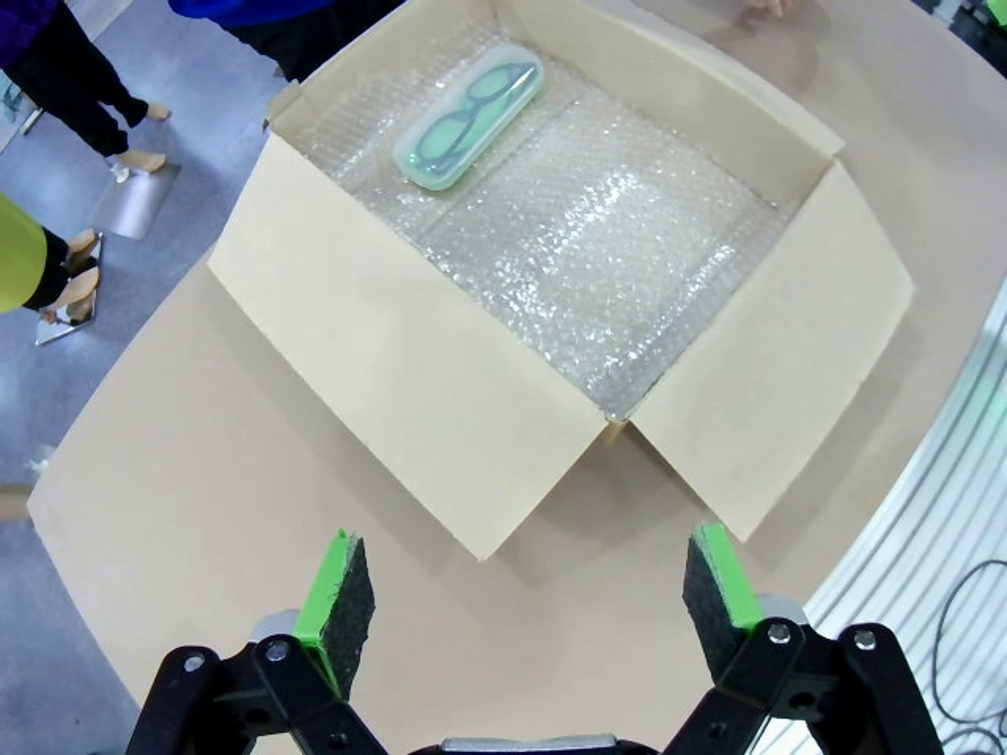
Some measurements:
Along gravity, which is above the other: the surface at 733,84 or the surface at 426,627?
It's the surface at 733,84.

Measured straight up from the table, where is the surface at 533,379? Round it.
It's 10 cm up.

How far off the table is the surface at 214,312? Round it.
Its height is 0 cm.

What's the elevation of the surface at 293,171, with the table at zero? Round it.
It's 10 cm up.

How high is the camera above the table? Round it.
It's 42 cm up.

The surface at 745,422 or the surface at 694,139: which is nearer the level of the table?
It's the surface at 694,139.

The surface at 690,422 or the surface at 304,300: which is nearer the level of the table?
It's the surface at 304,300.

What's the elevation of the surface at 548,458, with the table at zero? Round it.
It's 9 cm up.

